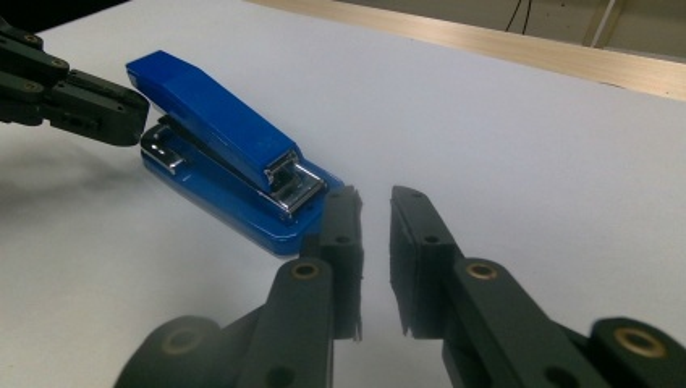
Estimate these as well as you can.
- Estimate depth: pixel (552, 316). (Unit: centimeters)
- 13.2cm
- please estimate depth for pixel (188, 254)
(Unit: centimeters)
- 16.7cm
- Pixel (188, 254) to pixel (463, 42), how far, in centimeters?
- 31.5cm
